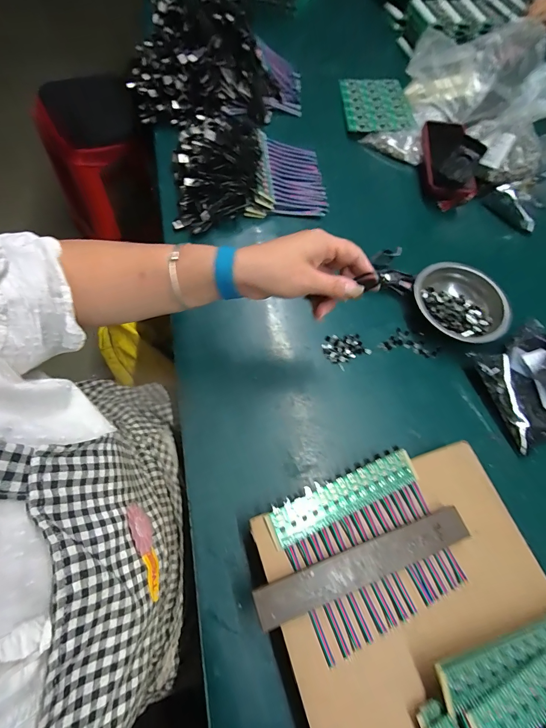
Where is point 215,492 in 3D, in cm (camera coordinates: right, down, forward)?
(-6.4, 14.3, 37.9)

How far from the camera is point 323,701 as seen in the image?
28.4cm

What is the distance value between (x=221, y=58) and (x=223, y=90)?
46mm

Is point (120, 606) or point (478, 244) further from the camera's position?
point (478, 244)

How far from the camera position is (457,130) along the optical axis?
637mm

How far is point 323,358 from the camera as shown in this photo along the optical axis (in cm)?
46.4

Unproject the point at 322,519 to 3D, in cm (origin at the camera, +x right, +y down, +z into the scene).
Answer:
(4.9, 15.3, 33.9)

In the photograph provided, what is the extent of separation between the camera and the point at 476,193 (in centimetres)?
61.7

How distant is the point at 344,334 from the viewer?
18.78 inches

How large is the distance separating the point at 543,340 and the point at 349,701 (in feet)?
1.541

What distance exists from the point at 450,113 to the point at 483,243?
0.294m

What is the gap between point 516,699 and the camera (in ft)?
0.907

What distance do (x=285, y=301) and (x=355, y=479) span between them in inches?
10.18

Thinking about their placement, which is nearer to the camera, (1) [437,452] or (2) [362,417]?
(1) [437,452]

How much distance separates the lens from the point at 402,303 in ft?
1.678

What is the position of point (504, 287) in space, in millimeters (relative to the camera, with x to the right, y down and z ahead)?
(407, -135, 611)

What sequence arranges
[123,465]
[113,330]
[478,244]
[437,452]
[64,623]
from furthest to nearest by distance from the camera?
[113,330], [478,244], [437,452], [123,465], [64,623]

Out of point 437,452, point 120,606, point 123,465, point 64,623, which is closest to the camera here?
point 64,623

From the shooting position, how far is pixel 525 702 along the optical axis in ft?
0.907

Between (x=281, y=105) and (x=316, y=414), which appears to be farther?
(x=281, y=105)

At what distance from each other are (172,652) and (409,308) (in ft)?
1.717

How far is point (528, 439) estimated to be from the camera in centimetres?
42.0

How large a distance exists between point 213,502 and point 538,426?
40.9 centimetres
